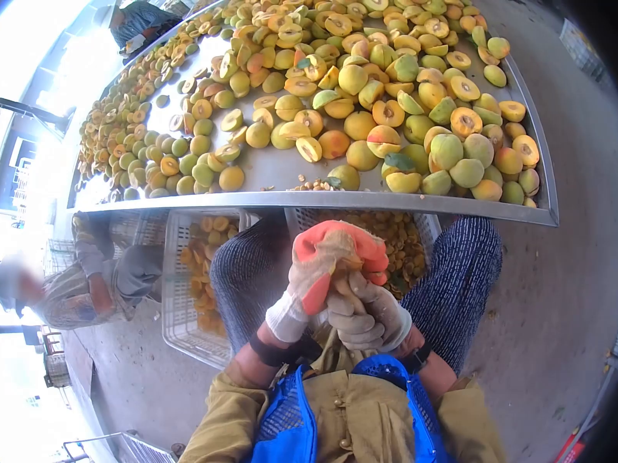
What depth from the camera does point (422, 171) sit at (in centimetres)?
35.5

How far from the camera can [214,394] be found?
28.0 centimetres

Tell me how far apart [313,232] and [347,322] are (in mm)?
117

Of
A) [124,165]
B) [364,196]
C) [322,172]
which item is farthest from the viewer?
[124,165]

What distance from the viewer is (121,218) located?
1.013 metres

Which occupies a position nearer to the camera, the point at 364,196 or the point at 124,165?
the point at 364,196

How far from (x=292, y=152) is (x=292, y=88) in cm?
13.9

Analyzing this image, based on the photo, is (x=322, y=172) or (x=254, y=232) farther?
(x=254, y=232)

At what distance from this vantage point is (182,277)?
31.92 inches

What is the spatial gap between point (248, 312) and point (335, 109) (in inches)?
16.36

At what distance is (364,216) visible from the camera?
751 mm

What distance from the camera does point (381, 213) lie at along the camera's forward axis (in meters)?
0.750

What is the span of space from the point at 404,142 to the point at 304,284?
0.324 m

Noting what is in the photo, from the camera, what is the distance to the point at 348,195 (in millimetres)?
364

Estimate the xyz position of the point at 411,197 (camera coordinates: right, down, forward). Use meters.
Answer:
(0.157, -0.052, 0.335)

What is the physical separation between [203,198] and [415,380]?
53.4 cm

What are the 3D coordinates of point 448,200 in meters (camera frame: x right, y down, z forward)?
(0.211, -0.048, 0.310)

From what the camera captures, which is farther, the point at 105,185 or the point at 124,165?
the point at 105,185

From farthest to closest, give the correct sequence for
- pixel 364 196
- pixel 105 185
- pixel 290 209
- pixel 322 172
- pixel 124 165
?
pixel 105 185
pixel 124 165
pixel 290 209
pixel 322 172
pixel 364 196

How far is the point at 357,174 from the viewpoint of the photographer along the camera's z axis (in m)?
0.412

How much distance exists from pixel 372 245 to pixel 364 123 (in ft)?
0.840

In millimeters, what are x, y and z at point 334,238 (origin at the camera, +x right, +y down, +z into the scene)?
(27, 7, 246)

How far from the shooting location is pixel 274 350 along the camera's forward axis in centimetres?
30.1
